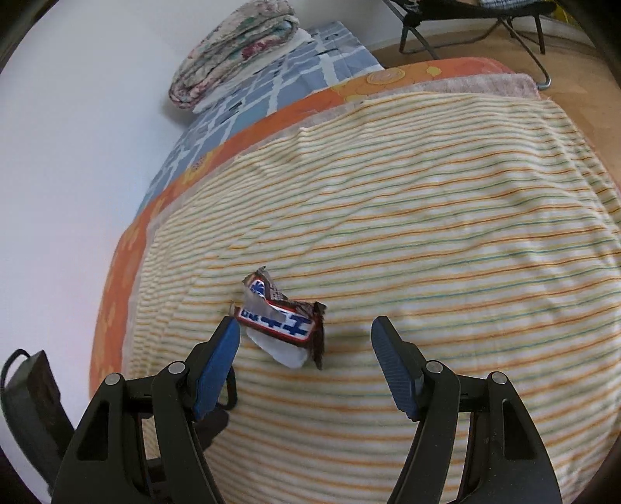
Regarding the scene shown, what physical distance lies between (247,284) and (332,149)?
0.15 m

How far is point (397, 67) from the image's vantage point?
26.2 centimetres

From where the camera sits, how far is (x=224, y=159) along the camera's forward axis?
1.197 feet

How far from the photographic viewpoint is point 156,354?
0.716ft

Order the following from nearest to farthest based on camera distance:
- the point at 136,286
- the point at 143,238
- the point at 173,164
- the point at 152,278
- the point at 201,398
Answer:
the point at 201,398 < the point at 152,278 < the point at 136,286 < the point at 143,238 < the point at 173,164

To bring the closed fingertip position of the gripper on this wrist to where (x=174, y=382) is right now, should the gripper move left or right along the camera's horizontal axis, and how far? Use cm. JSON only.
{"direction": "left", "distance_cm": 4.5}

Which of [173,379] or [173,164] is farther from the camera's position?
[173,164]

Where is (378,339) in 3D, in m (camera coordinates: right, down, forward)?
(0.033, 0.038, 0.102)

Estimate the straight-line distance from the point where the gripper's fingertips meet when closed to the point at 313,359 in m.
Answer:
0.02

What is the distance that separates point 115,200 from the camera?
28.28 inches

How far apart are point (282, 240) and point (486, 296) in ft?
0.49

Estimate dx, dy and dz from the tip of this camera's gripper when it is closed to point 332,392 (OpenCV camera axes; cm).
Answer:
(1.4, 4.0, -0.9)

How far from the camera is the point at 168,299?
245 millimetres

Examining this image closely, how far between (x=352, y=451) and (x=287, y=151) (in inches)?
10.51

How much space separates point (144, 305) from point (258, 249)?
0.721 ft

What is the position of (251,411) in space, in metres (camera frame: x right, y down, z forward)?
(-0.037, 0.107, 0.138)

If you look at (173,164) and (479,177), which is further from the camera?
(173,164)

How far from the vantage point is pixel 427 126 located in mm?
163

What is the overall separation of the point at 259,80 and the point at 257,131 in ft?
1.83

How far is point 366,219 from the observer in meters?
0.16

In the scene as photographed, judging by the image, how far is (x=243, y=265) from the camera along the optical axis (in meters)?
0.20

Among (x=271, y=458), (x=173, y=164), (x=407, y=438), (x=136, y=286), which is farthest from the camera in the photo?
(x=173, y=164)

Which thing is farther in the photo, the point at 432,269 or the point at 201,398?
the point at 432,269

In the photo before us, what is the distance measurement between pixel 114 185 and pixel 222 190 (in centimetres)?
83.7

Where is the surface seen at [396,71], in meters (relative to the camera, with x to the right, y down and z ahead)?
(0.135, -0.277, 0.256)

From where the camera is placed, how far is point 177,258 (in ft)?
0.88

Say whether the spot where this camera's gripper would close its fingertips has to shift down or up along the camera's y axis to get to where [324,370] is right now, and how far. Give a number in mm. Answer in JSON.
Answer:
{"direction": "down", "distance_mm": 30}
